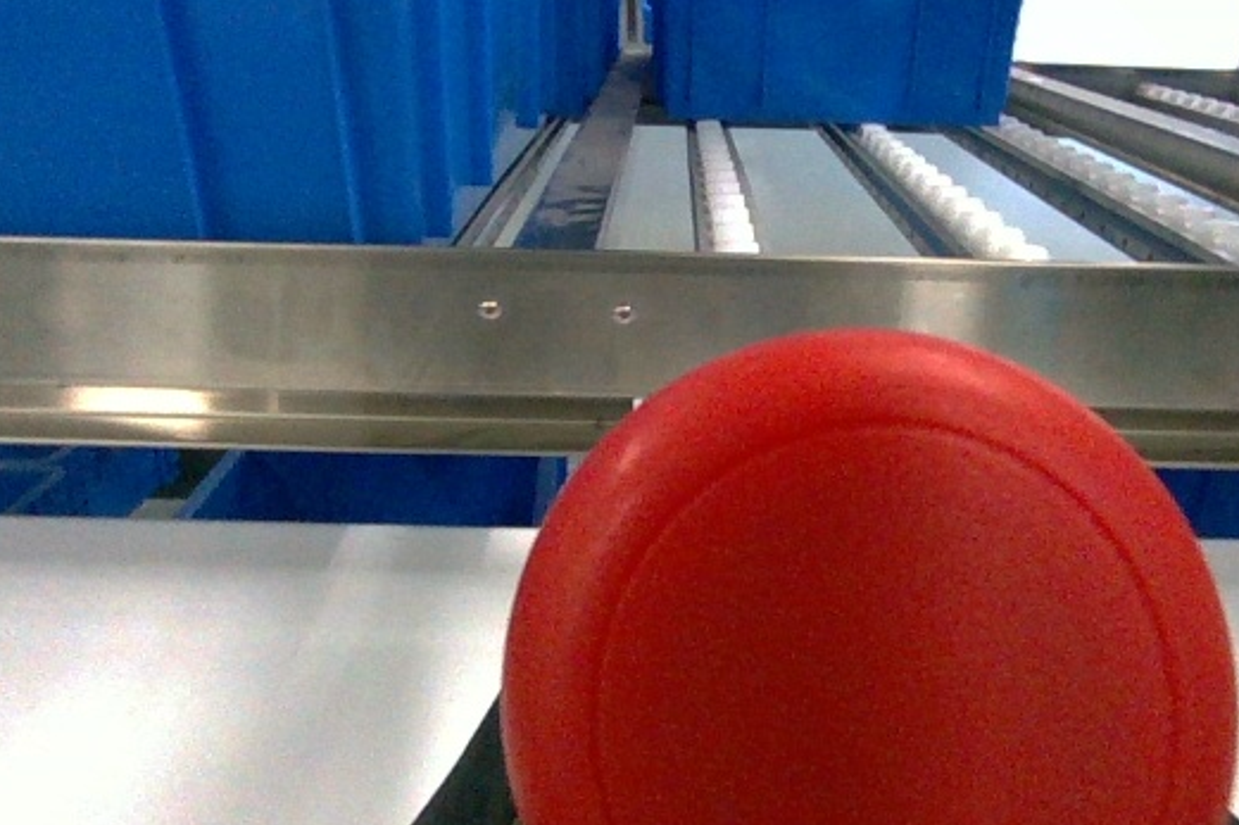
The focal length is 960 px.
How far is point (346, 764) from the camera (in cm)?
39.7
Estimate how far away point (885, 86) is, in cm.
88.4
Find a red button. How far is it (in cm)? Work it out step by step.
Pixel: (866, 626)
Edges: (510, 619), (1223, 619)
Span in the image = 1223 - 510 = 713 px
Physical span ≈ 4.7 cm
Depth = focal length * physical span / span in the image = 960 * 4.7 / 713 = 6.3 cm
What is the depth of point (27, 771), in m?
0.391
